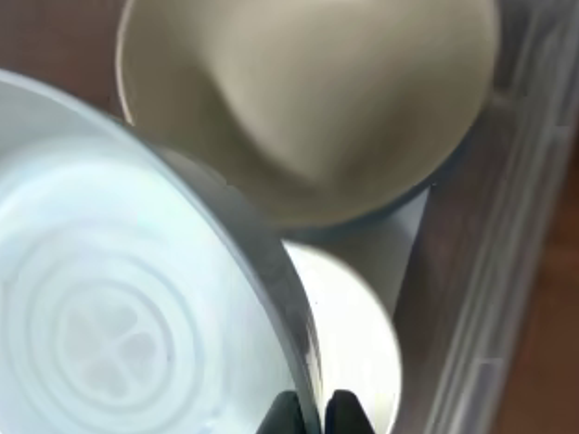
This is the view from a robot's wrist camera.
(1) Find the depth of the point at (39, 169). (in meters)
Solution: 0.137 meters
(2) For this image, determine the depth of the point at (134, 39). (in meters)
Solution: 0.287 meters
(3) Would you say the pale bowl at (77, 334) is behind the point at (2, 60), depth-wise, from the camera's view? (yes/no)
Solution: no
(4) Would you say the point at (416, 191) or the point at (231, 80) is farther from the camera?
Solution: the point at (231, 80)
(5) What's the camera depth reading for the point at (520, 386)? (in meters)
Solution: 0.306 meters
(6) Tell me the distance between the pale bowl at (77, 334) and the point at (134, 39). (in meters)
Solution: 0.185 meters
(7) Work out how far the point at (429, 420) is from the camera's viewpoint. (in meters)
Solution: 0.311 meters
